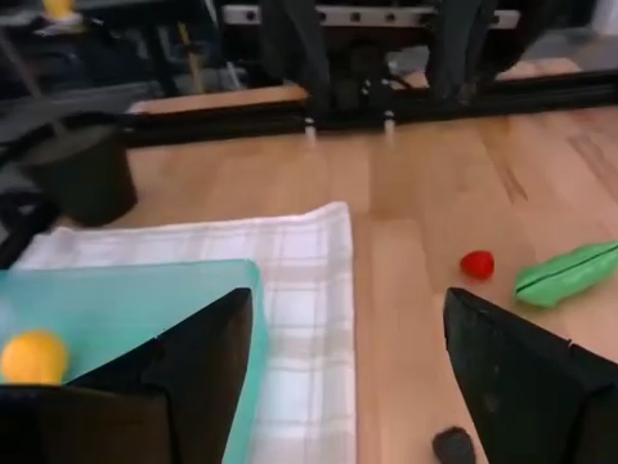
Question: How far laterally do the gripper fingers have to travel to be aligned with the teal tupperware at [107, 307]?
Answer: It's 0.18 metres left.

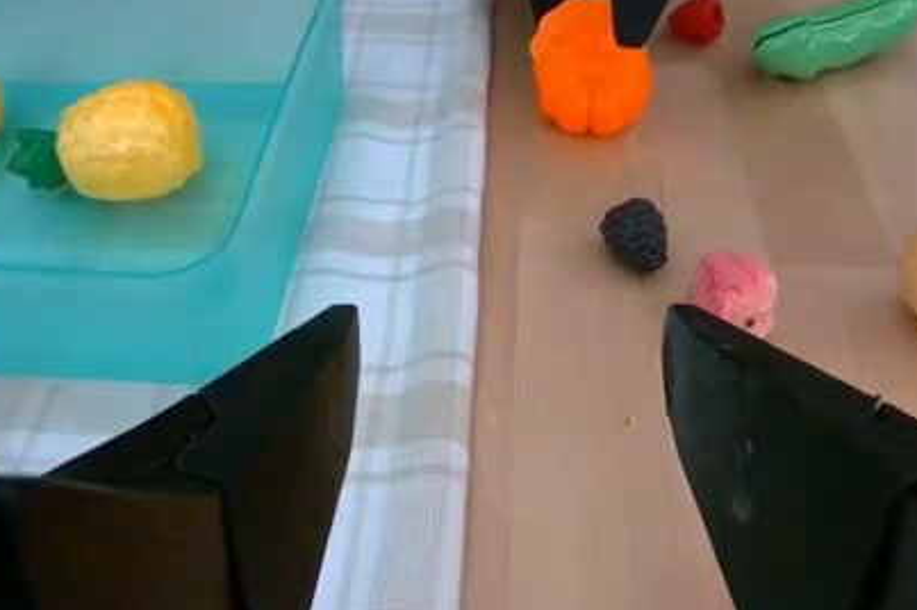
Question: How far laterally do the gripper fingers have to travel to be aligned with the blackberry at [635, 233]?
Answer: It's 0.06 metres right.

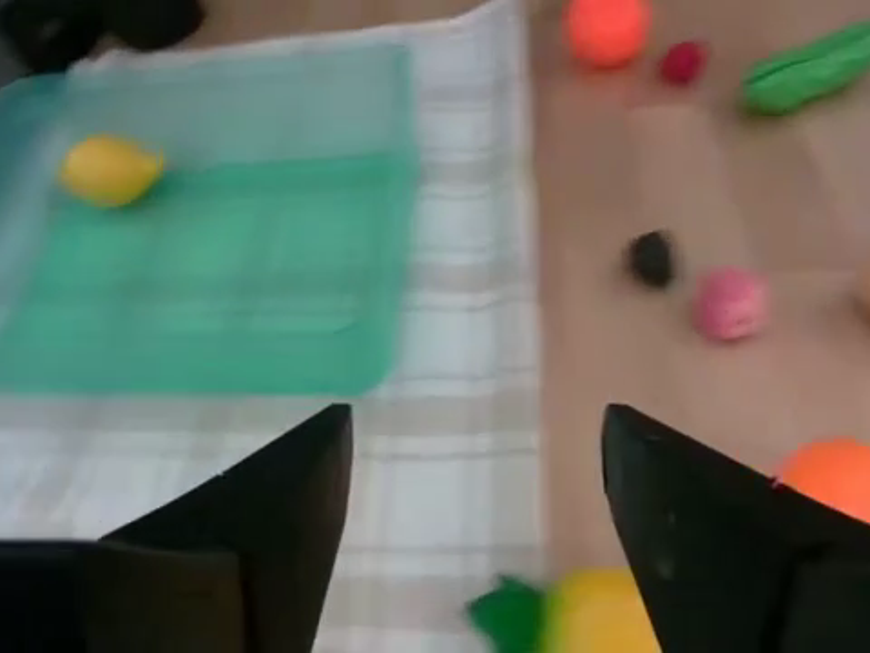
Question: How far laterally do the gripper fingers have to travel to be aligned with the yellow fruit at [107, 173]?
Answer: It's 0.19 metres left.

